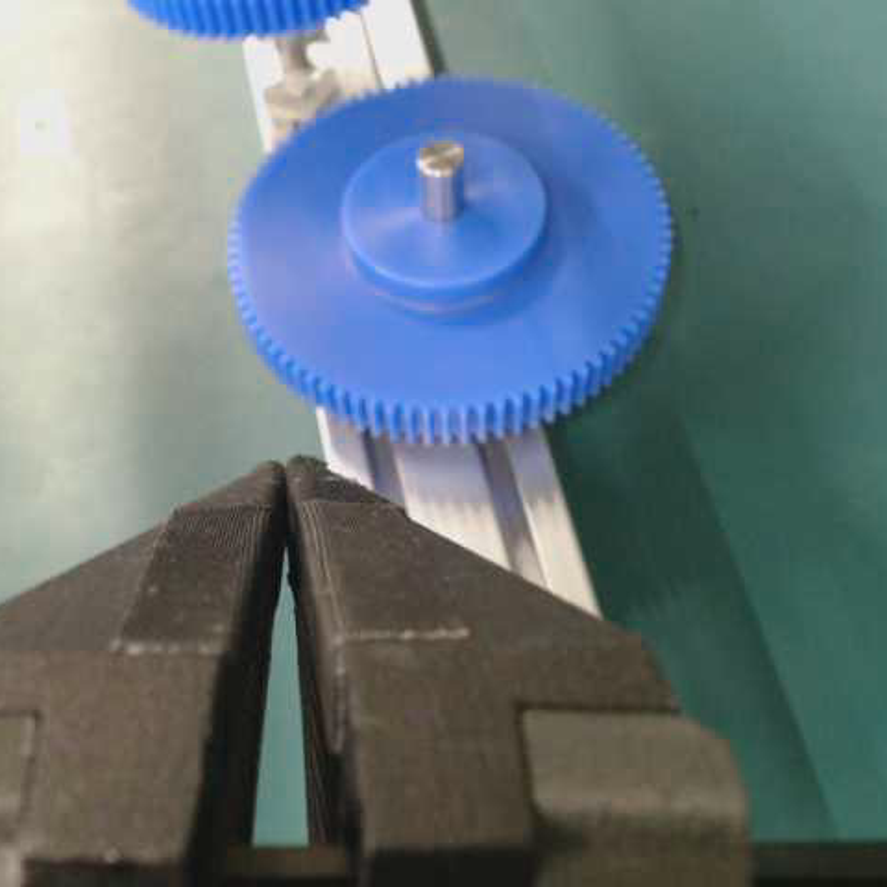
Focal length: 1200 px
Any idea how wide the small gear at (453, 244) is?

~11.7 cm

Could you estimate how far the small gear at (453, 244) is from the camera?

~31.1 cm

